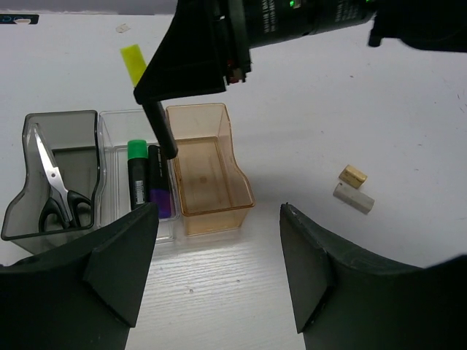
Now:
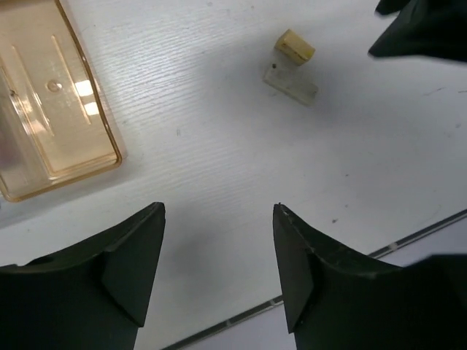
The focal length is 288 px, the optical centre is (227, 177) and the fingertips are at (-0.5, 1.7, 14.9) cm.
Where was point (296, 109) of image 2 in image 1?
[358, 214]
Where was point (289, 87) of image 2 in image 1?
[353, 196]
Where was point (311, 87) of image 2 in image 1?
[369, 199]
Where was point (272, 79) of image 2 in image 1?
[340, 191]
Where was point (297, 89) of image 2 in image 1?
[359, 199]
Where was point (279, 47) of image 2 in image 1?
[343, 175]
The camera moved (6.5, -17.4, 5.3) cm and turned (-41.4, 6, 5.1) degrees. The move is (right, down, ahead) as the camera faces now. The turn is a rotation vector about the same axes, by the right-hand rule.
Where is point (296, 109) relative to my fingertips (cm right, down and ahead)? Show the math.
Match in image 1: (358, 214)
Lens distortion: small
Corrected for the turn = (358, 214) rotated by (41.4, -6, -5.1) degrees = (338, -28)
Disparity in y = -28 − 109 = -137 px
Pixels from centre = -28 − 177 = -205 px
Depth = (focal length × move down − pixels from centre × move ahead) ÷ disparity = (288 × (-17.4) − (-205) × 5.3) ÷ (-137) = (-5011.2 − (-1086.5)) ÷ (-137) = -3924.7 ÷ (-137) = 28.6 cm
Right of the camera ≈ 6.9 cm
Down from the camera ≈ -6.9 cm
Offset = (right, down, depth) − fingertips = (6.9, -6.9, 28.6) − (-0.5, 1.7, 14.9) = (7.4, -8.6, 13.7) cm
Between the fingers? no
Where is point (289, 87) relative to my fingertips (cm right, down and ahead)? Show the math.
Match in image 1: (353, 196)
Lens distortion: small
Corrected for the turn = (353, 196) rotated by (41.4, -6, -5.1) degrees = (336, -54)
Disparity in y = -54 − 87 = -141 px
Pixels from centre = -54 − 177 = -231 px
Depth = (focal length × move down − pixels from centre × move ahead) ÷ disparity = (288 × (-17.4) − (-231) × 5.3) ÷ (-141) = (-5011.2 − (-1224.3)) ÷ (-141) = -3786.9 ÷ (-141) = 26.9 cm
Right of the camera = (x − centre x) × depth ÷ focal length = (289 − 227) × 26.9 ÷ 288 = 5.8 cm
Down from the camera = (y − centre y) × depth ÷ focal length = (87 − 177) × 26.9 ÷ 288 = -8.4 cm
Offset = (right, down, depth) − fingertips = (5.8, -8.4, 26.9) − (-0.5, 1.7, 14.9) = (6.3, -10.1, 12.0) cm
Between the fingers? no
